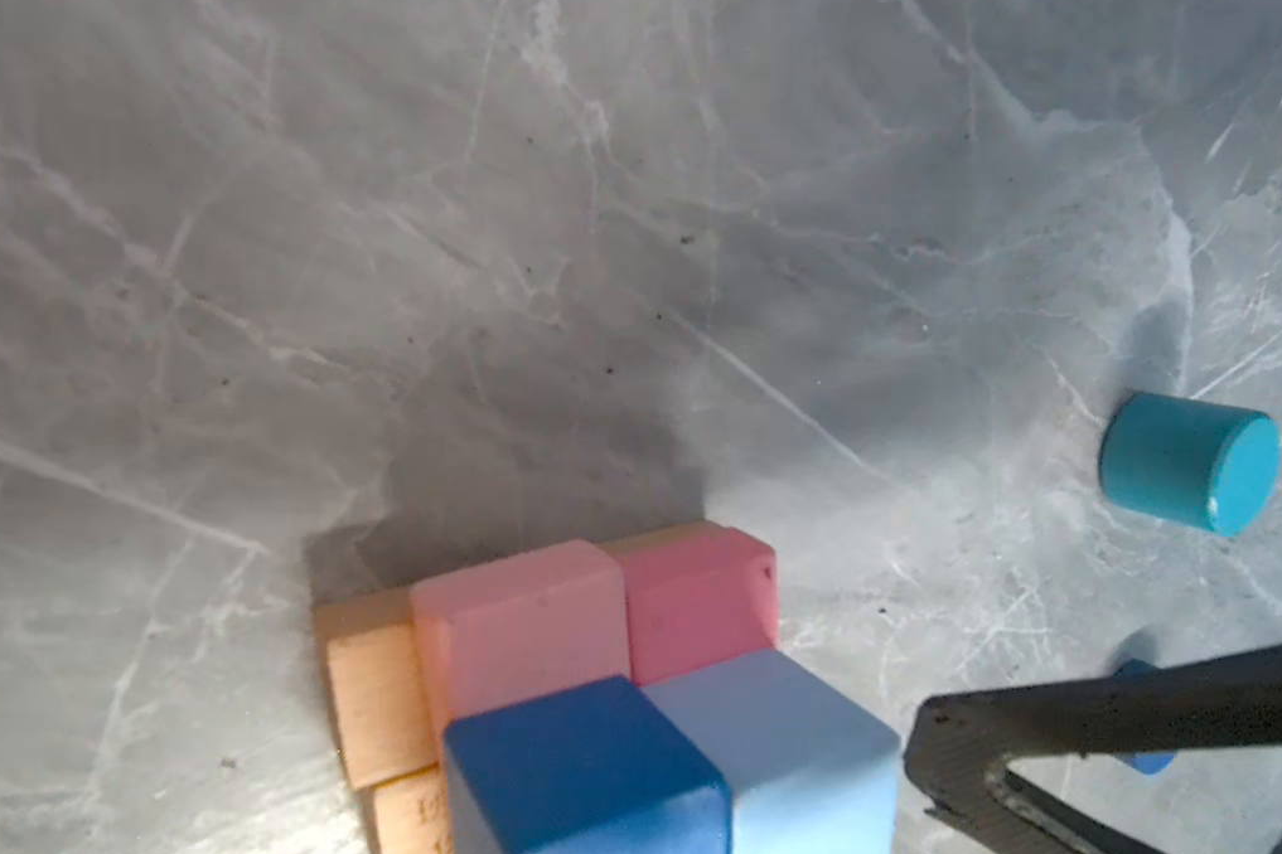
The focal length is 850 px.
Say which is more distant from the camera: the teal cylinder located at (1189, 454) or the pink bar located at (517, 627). teal cylinder
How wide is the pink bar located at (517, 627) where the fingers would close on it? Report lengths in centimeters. 2.0
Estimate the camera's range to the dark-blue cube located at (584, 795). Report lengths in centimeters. 10.6
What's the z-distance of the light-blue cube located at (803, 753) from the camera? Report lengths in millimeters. 118
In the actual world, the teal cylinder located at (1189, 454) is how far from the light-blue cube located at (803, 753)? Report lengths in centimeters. 15.3
